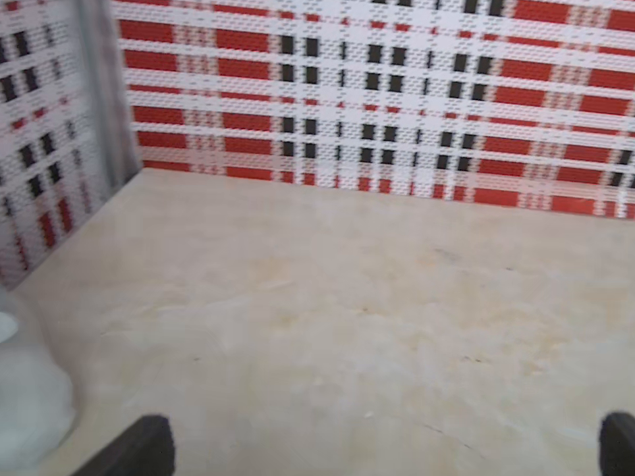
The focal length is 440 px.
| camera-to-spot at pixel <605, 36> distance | 47.9 centimetres. |
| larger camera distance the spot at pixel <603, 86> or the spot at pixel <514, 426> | The spot at pixel <603, 86>. |
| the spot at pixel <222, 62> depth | 56.4 centimetres. |
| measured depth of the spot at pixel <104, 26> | 54.3 centimetres. |
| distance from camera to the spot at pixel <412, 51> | 52.5 centimetres. |
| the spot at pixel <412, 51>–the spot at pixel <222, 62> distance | 24.0 centimetres. |
